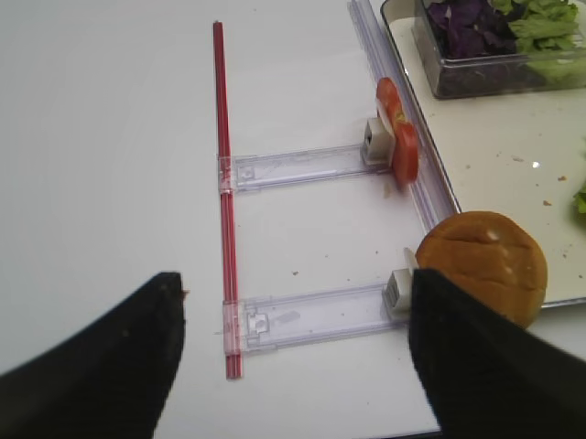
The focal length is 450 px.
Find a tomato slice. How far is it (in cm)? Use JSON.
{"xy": [406, 157], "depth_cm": 34.8}
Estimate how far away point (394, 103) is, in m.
0.365
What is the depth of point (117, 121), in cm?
45.2
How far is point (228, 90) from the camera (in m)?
0.469
